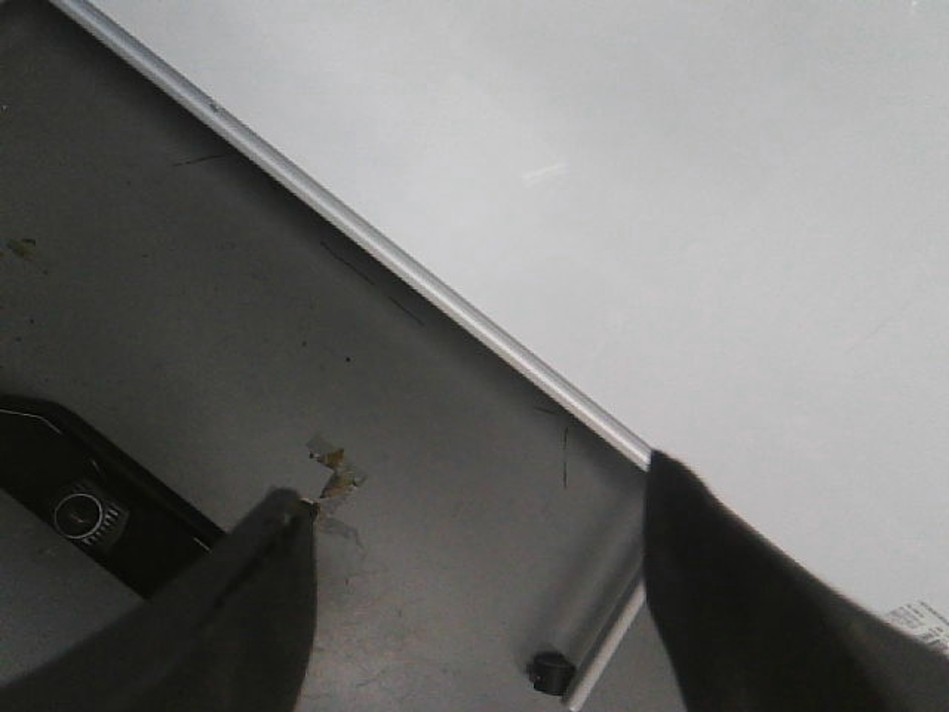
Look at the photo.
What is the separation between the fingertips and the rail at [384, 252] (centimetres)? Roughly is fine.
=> 35 centimetres.
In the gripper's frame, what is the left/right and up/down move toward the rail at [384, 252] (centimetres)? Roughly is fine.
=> 6 centimetres to the left / 4 centimetres down.
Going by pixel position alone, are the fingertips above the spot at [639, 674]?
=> Yes.
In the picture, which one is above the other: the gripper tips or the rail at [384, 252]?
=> The rail at [384, 252].
